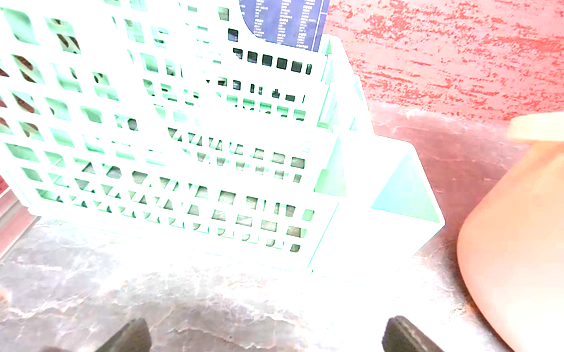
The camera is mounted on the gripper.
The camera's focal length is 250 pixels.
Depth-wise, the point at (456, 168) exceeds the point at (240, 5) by 50mm.
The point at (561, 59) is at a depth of 448mm.
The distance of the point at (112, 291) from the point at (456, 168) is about 435mm.
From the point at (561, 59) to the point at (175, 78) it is 603mm.
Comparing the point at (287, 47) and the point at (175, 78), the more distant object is the point at (287, 47).
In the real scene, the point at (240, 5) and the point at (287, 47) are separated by 76mm, point to point.
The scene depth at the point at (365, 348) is 189mm.
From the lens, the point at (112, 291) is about 180mm away.
